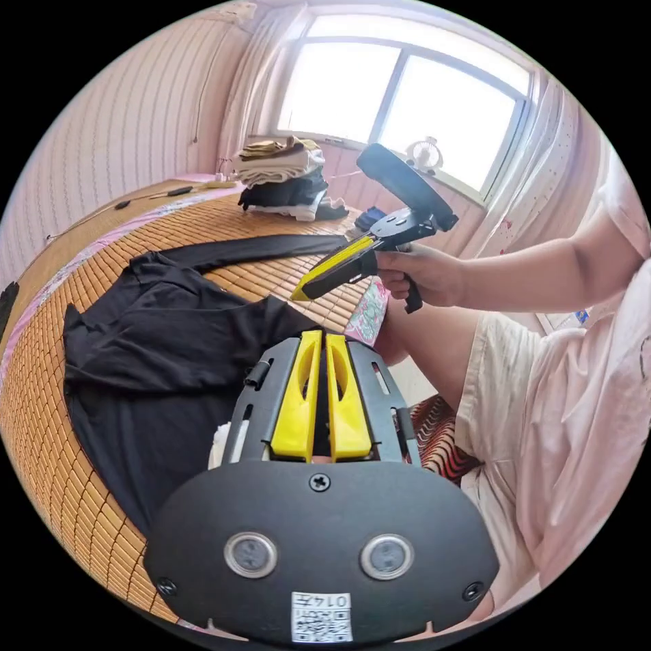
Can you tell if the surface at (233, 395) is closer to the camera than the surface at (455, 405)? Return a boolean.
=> True
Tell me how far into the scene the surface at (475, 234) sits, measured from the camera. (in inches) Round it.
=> 50 in
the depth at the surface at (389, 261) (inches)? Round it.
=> 8 in
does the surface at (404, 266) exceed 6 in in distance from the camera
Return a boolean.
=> True
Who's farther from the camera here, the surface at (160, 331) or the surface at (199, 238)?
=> The surface at (199, 238)
